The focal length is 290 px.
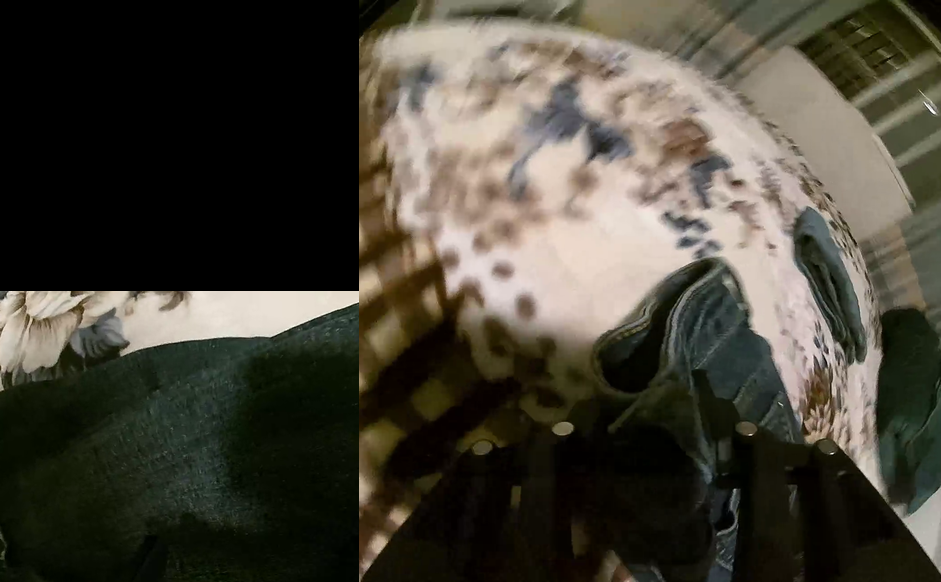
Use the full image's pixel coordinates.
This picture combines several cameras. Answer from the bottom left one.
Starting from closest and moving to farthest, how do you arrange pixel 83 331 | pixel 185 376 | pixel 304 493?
1. pixel 304 493
2. pixel 185 376
3. pixel 83 331

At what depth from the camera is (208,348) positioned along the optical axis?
0.574 ft

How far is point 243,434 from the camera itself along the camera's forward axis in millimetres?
150

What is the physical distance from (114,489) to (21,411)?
4.75 inches

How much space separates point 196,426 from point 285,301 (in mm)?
106

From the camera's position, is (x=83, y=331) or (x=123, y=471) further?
(x=83, y=331)

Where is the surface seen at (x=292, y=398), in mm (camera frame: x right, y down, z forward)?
(58, -20, 141)

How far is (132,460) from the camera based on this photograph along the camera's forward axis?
176mm

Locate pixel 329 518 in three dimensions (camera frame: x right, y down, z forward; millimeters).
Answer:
(73, 41, 125)

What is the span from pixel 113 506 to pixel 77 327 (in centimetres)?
16.6

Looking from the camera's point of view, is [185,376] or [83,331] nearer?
[185,376]

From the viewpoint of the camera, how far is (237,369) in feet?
0.513

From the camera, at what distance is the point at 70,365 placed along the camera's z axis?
0.236 m

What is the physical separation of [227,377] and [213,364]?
0.016 m

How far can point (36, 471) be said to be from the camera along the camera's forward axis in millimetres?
214

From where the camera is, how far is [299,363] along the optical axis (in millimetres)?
143

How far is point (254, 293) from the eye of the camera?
0.181 meters
